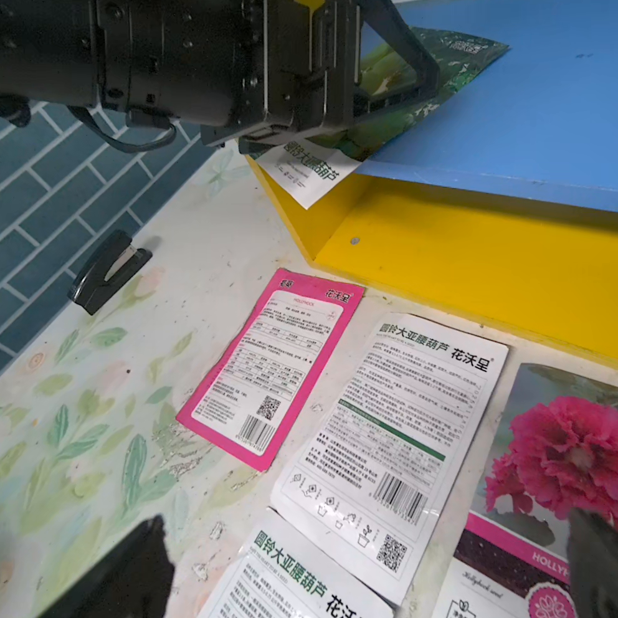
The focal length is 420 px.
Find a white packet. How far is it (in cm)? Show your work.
Pixel: (361, 489)
Edges: (324, 420), (455, 477)
Size in pixels = √((455 - 324)² + (477 - 420)²) = 143 px
Real size ≈ 10.3 cm
Distance = focal length · real size / size in pixels = 420 · 10.3 / 143 = 30.3 cm
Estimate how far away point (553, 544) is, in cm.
23.8
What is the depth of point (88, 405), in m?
0.436
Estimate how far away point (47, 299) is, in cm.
61.0
